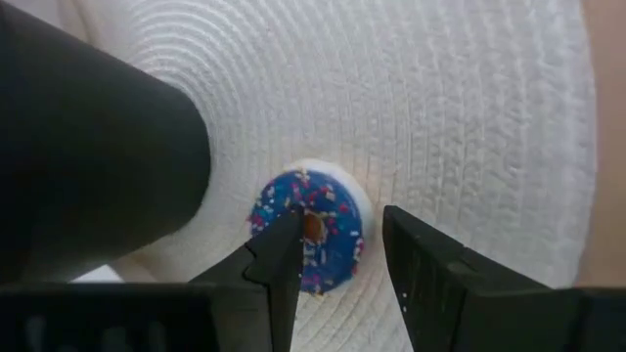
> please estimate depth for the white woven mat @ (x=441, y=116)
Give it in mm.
Around 107 millimeters
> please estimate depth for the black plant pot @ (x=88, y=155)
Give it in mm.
Around 96 millimeters
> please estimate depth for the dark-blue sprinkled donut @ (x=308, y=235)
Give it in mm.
Around 108 millimeters
